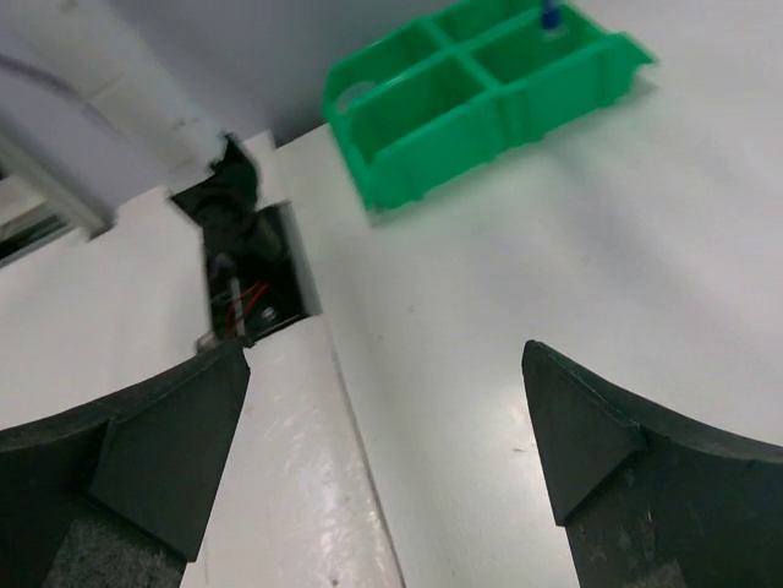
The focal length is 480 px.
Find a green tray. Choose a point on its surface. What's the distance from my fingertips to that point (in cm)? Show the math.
Where the fingertips would meet: pixel (383, 352), depth ≈ 14.9 cm
Green tray: pixel (469, 85), depth ≈ 53.6 cm
Forward = object depth - fingertip depth = 53.6 - 14.9 = 38.7 cm
Right of the fingertips ≈ 8.1 cm
Down from the fingertips ≈ -24.9 cm
Straight-line distance = sqrt(forward^2 + right^2 + down^2) = sqrt(38.7^2 + 8.1^2 + (-24.9)^2) = 46.7 cm
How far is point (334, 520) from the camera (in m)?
0.356
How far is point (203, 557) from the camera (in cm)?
37.3
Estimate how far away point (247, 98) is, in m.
0.702
